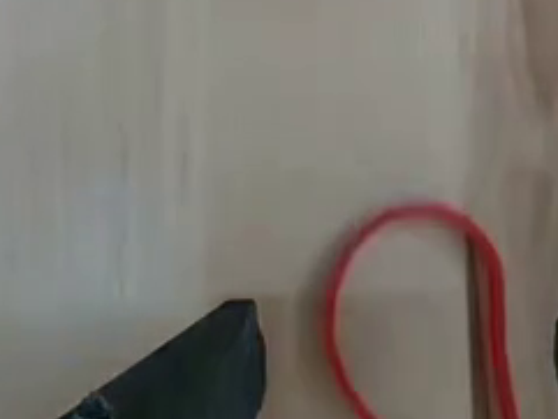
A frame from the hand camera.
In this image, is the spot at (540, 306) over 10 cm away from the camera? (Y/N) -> Y.
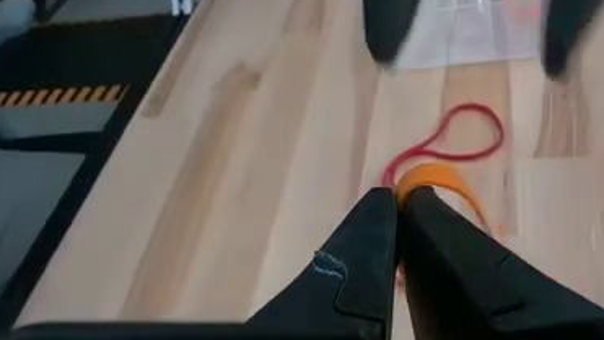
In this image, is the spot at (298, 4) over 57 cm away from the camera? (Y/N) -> N.
